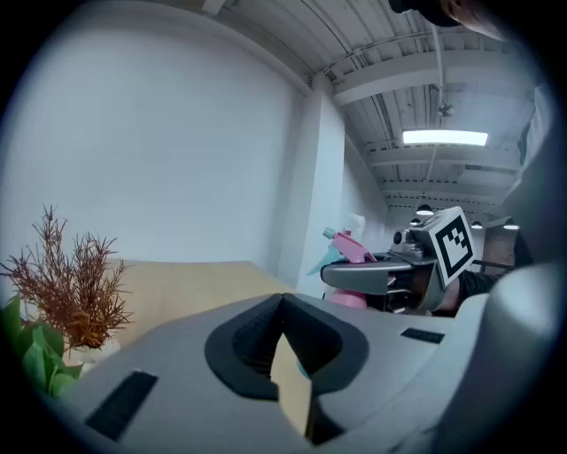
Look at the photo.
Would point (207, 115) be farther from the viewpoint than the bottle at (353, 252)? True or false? true
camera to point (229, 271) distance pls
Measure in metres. 0.752 metres, roughly.
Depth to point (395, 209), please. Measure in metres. Around 3.901 metres.
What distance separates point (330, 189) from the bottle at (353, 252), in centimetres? About 116.2 centimetres, straight-line.
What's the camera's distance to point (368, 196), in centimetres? The camera is 278.6 centimetres from point (368, 196).
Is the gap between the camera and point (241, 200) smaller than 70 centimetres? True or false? false
